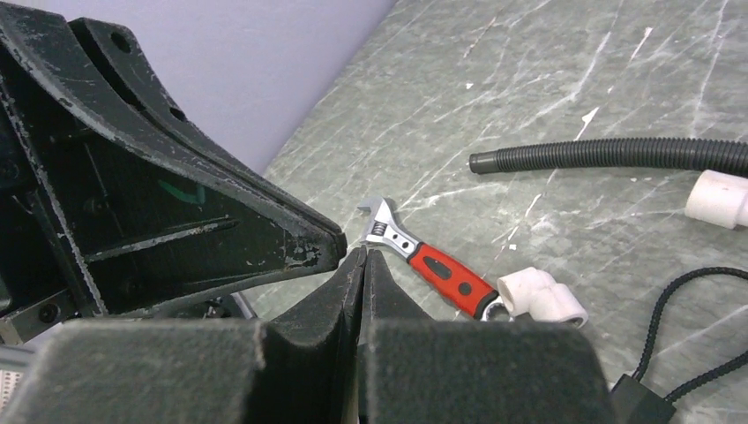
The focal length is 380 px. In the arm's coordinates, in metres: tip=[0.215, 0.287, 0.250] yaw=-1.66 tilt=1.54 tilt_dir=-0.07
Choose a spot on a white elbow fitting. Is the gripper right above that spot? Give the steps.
White elbow fitting: at (718, 199)
Where the gripper would land: (366, 258)
Gap right in the image: about 0.160 m
Gap up in the image: about 0.096 m
Image right, in the arm's axes = (cos(yaw), sin(yaw)) = (cos(-1.66), sin(-1.66)) = (-0.089, -0.996)
Image up, in the arm's axes = (-sin(yaw), cos(yaw)) = (0.996, -0.089)
Move = gap right * image right + gap up * image up = 0.160 * (-0.089, -0.996) + 0.096 * (0.996, -0.089) = (0.081, -0.168) m
New position = tip + move = (0.215, 0.287) + (0.081, -0.168) = (0.296, 0.119) m
Distance to move = sqrt(0.081^2 + (-0.168)^2) = 0.187 m
Lined up (within 0.02 m)? 0.187 >= 0.02, so no
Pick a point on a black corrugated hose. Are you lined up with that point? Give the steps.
Black corrugated hose: at (669, 154)
Where the gripper would land: (366, 258)
Gap right in the image: about 0.153 m
Gap up in the image: about 0.155 m
Image right, in the arm's axes = (cos(yaw), sin(yaw)) = (cos(-1.66), sin(-1.66)) = (-0.089, -0.996)
Image up, in the arm's axes = (-sin(yaw), cos(yaw)) = (0.996, -0.089)
Move = gap right * image right + gap up * image up = 0.153 * (-0.089, -0.996) + 0.155 * (0.996, -0.089) = (0.141, -0.166) m
New position = tip + move = (0.215, 0.287) + (0.141, -0.166) = (0.356, 0.121) m
Distance to move = sqrt(0.141^2 + (-0.166)^2) = 0.218 m
Lined up (within 0.02 m)? 0.218 >= 0.02, so no
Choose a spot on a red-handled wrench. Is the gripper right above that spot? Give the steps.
Red-handled wrench: at (455, 282)
Where the gripper would land: (366, 258)
Gap right in the image: about -0.052 m, after correcting for the viewing angle (in raw pixels, the point is right of the landing spot)
Gap up in the image: about 0.098 m, after correcting for the viewing angle (in raw pixels, the point is below the landing spot)
Image right, in the arm's axes = (cos(yaw), sin(yaw)) = (cos(-1.66), sin(-1.66)) = (-0.089, -0.996)
Image up, in the arm's axes = (-sin(yaw), cos(yaw)) = (0.996, -0.089)
Move = gap right * image right + gap up * image up = -0.052 * (-0.089, -0.996) + 0.098 * (0.996, -0.089) = (0.102, 0.043) m
New position = tip + move = (0.215, 0.287) + (0.102, 0.043) = (0.317, 0.330) m
Distance to move = sqrt(0.102^2 + 0.043^2) = 0.111 m
Lined up (within 0.02 m)? 0.111 >= 0.02, so no
